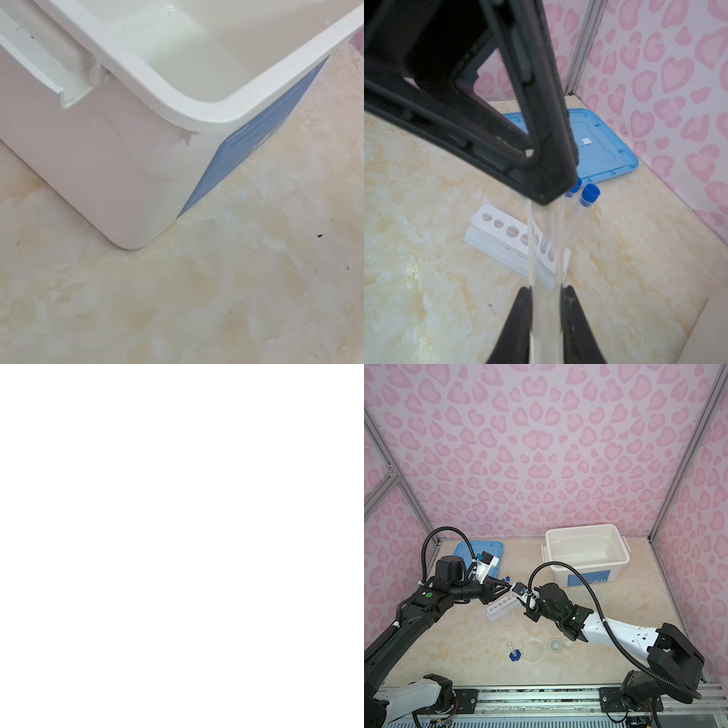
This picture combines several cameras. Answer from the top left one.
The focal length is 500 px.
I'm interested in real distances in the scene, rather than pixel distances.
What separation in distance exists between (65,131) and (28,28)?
7.0 centimetres

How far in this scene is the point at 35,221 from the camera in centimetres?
40.5

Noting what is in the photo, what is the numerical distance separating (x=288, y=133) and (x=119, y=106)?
302 millimetres

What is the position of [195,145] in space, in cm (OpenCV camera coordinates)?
(1.0, -1.8, 29.8)

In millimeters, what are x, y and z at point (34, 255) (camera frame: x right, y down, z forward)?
(-103, 53, 388)

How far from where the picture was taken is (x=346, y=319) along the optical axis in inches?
17.11

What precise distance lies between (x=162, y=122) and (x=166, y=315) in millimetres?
161

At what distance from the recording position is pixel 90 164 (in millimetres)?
360

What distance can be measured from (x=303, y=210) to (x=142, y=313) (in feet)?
0.670

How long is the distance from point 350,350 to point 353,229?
0.443 ft

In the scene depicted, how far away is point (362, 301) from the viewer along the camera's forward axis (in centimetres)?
45.4

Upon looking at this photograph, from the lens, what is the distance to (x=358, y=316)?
1.446 feet

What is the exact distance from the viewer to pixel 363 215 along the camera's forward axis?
526 millimetres

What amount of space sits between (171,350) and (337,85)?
0.426 meters

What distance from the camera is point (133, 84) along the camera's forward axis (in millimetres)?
267

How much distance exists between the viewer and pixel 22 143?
0.410 m

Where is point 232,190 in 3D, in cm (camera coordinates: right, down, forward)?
(5.1, 0.9, 48.8)

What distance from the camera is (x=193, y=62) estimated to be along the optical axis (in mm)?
575
